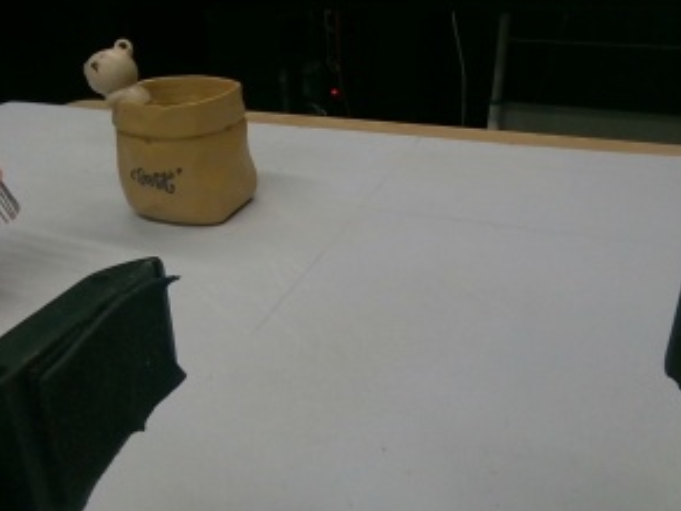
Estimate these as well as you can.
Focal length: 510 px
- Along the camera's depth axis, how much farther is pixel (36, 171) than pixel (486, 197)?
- by 9 centimetres
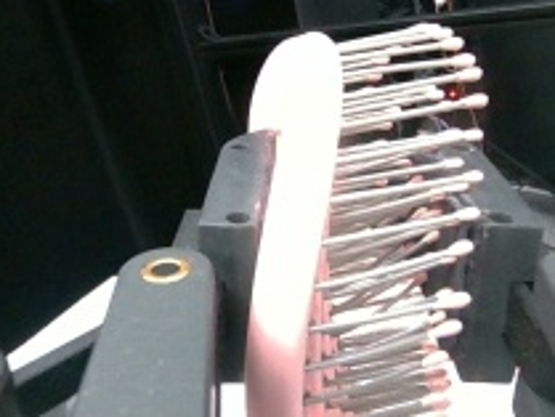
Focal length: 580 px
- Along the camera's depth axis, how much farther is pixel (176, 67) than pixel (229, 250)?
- by 136 centimetres
